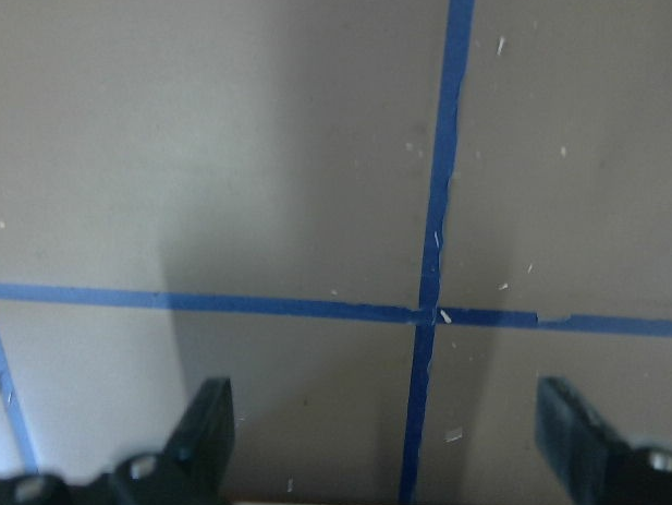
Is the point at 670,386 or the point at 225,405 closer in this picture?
the point at 225,405

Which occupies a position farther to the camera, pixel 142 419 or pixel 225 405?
pixel 142 419

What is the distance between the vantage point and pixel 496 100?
0.702ft

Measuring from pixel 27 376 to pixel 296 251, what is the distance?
0.18m

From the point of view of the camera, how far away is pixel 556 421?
4.98 inches

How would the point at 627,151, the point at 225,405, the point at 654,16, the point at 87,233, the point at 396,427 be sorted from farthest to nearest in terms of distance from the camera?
the point at 396,427
the point at 87,233
the point at 627,151
the point at 654,16
the point at 225,405

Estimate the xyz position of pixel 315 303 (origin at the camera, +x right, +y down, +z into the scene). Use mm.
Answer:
(-10, 26, 260)

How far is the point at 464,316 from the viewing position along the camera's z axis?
10.04 inches

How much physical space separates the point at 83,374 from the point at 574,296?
268 mm

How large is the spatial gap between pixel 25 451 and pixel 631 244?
36.4 centimetres

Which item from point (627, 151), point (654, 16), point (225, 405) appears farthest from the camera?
point (627, 151)

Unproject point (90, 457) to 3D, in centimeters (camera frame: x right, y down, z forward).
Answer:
(-15.1, 12.7, 31.6)

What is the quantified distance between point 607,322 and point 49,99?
0.28 metres

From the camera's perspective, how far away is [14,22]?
0.22 m

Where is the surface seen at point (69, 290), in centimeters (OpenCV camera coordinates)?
(-14.0, 2.0, 27.0)

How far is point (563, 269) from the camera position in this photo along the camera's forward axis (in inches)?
9.46

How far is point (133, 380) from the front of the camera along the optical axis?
0.29 metres

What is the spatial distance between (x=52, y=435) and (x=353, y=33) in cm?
28.9

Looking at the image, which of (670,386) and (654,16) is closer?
(654,16)

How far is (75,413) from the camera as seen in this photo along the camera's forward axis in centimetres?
30.4

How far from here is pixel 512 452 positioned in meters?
0.29

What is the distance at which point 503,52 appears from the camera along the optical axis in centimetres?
20.6

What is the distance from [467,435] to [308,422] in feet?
0.29
